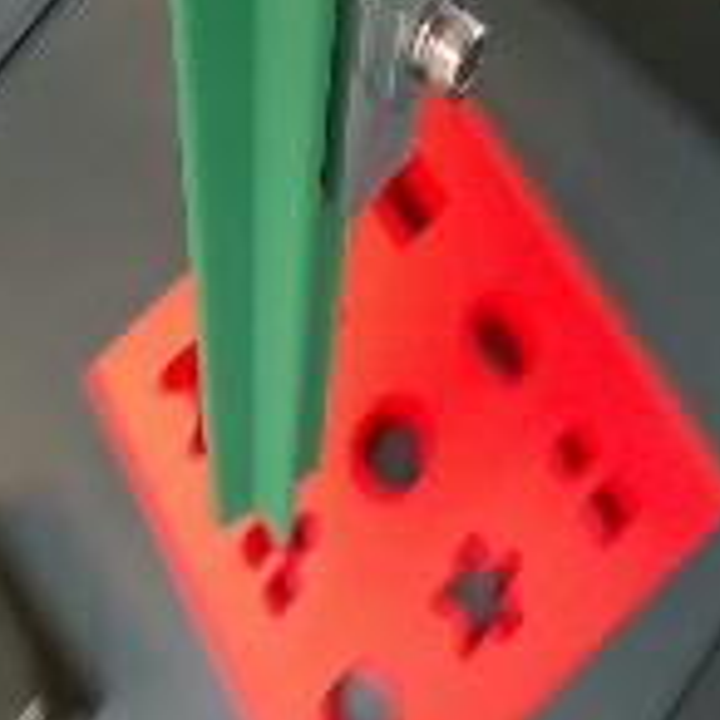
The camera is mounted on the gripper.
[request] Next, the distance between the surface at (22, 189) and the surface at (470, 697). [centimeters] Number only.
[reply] 35.3
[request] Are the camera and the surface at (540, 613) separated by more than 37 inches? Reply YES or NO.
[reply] NO
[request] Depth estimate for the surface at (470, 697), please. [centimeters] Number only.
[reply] 37.3
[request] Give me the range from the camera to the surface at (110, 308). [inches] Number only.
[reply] 18.3
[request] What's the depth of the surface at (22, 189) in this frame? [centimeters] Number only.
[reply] 48.0
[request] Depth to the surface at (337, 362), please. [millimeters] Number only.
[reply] 400
